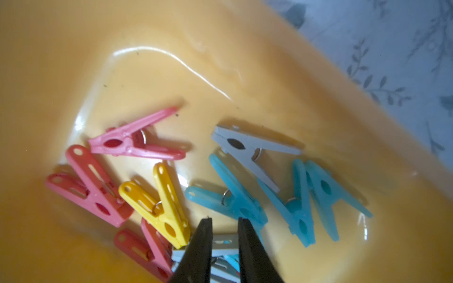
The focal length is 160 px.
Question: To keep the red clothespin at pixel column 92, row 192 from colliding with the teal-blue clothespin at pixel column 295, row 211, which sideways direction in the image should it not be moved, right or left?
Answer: right

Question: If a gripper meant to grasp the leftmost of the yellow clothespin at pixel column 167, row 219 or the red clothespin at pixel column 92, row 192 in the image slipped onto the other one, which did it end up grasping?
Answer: the yellow clothespin

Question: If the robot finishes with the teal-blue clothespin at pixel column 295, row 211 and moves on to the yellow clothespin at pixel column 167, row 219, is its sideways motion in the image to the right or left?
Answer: left

